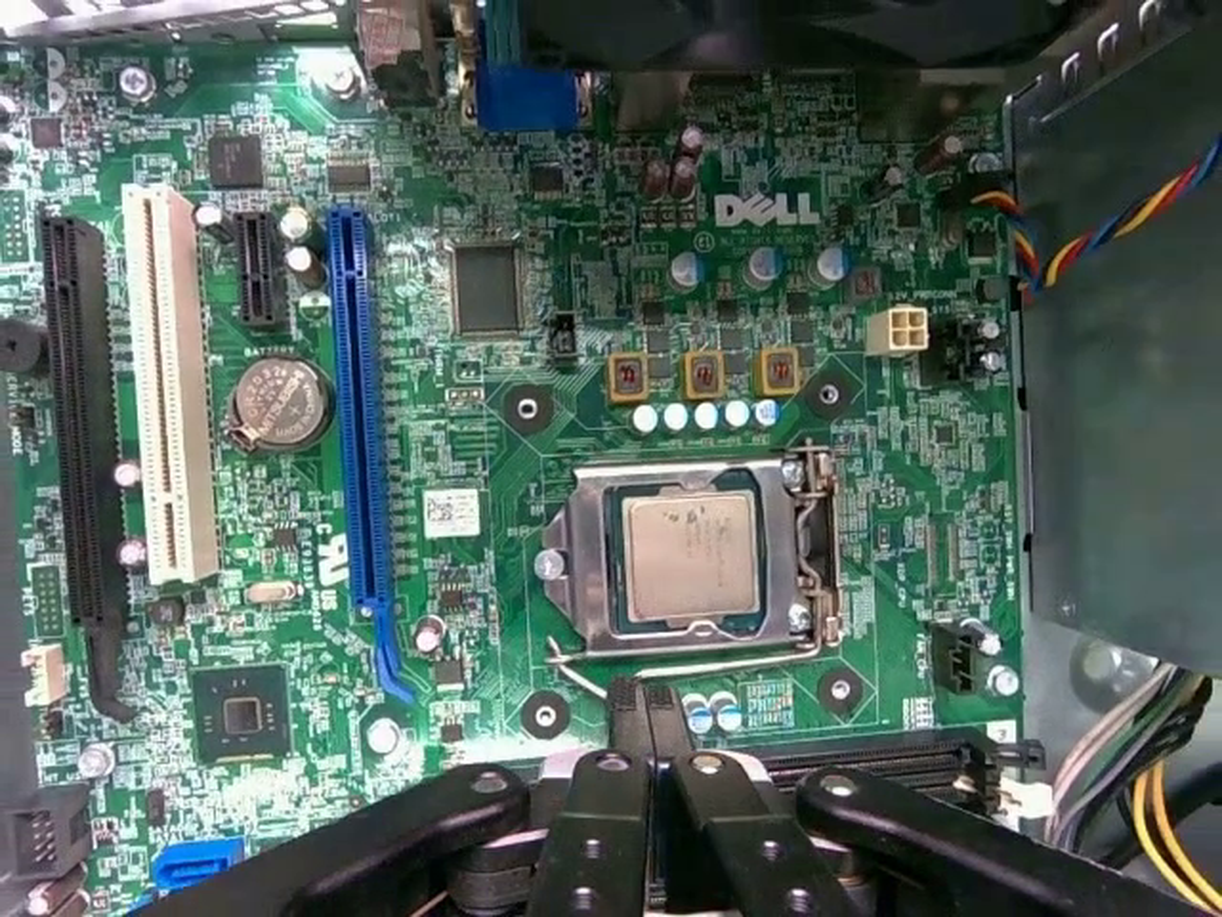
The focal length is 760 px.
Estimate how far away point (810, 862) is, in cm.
8.5
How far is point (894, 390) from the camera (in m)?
0.19
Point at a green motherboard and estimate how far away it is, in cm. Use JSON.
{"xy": [573, 230], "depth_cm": 18.4}
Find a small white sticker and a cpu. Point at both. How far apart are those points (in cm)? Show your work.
Small white sticker: at (453, 509), depth ≈ 18.3 cm
Cpu: at (694, 551), depth ≈ 18.4 cm
Offset across the image ≈ 5.9 cm
Depth offset = 18.4 - 18.3 = 0.1 cm
Straight-line distance = √(offset across the image² + depth offset²) = √(5.9² + 0.1²) = 5.9 cm
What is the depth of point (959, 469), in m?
0.20
